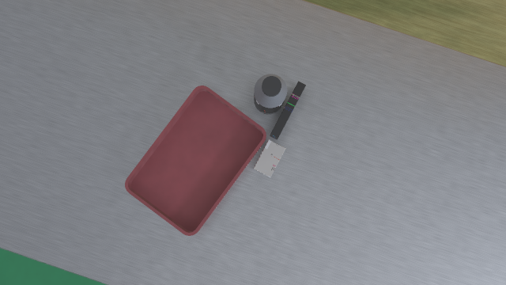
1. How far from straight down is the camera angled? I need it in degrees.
4
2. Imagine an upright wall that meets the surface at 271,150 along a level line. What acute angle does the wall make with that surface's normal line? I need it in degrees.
0
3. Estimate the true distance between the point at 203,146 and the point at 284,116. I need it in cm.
15
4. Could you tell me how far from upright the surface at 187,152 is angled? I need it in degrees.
90
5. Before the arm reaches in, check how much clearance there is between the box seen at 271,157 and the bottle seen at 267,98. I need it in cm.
5
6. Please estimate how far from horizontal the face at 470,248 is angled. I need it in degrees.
0
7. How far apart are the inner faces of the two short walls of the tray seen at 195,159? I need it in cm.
22
